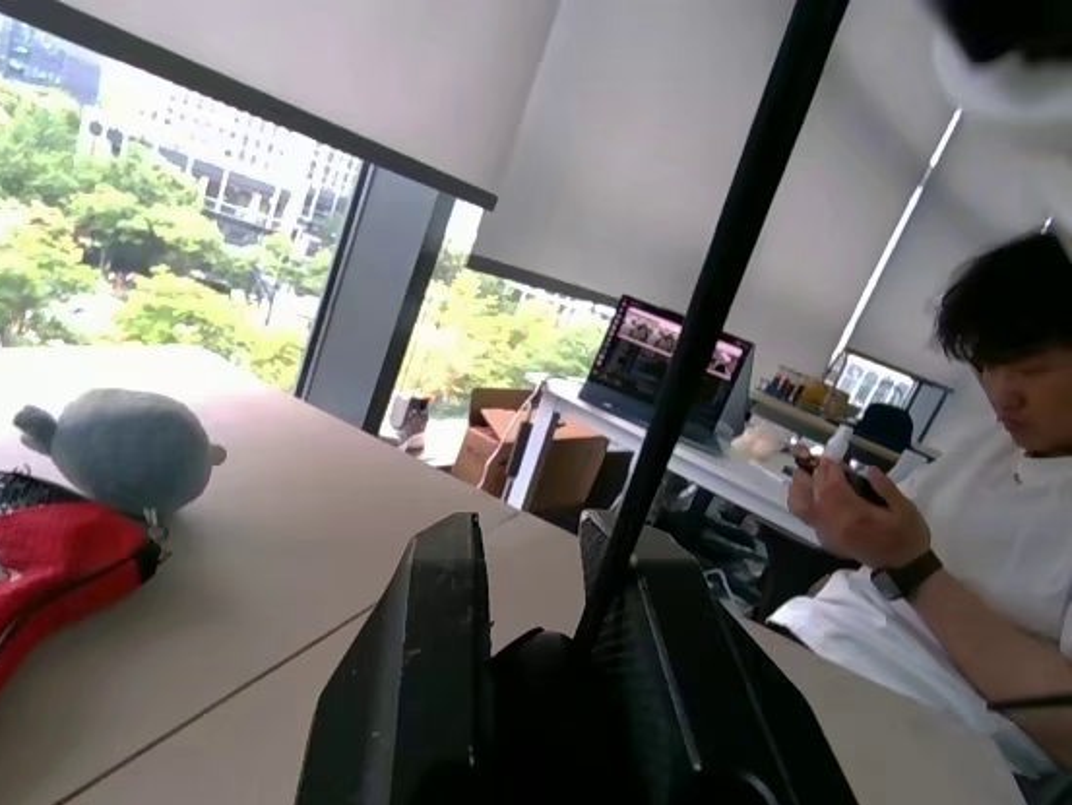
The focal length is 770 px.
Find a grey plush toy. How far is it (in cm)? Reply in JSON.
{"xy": [123, 449], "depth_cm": 38.7}
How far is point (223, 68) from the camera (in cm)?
76.0
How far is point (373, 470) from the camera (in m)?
0.617
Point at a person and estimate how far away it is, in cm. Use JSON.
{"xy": [995, 466], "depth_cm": 94.8}
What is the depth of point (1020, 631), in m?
0.813
